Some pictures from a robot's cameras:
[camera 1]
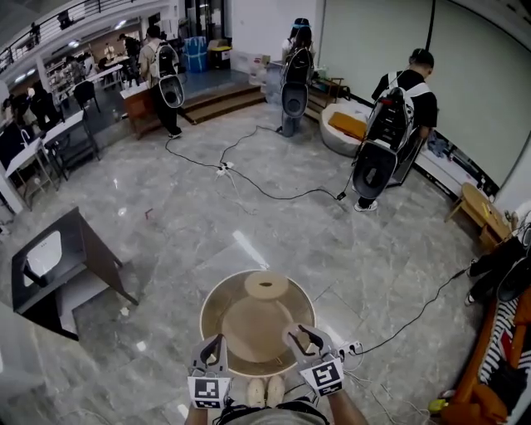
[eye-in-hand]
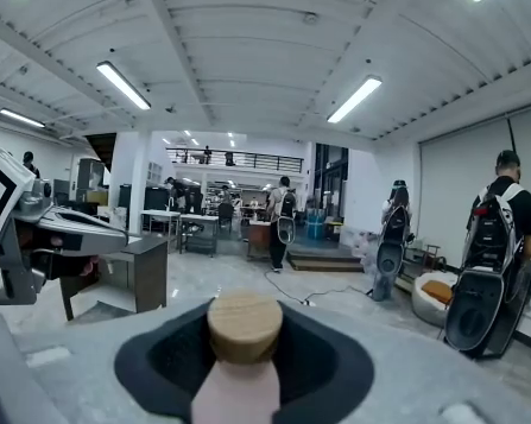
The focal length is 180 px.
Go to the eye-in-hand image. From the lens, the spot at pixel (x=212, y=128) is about 3.59 meters away.
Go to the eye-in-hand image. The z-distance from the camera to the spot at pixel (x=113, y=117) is 3.03 meters.
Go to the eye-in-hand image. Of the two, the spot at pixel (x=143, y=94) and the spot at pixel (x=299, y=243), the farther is the spot at pixel (x=299, y=243).
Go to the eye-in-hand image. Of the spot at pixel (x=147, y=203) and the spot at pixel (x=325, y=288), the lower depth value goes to the spot at pixel (x=325, y=288).
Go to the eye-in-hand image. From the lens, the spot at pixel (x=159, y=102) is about 2.75 meters away.
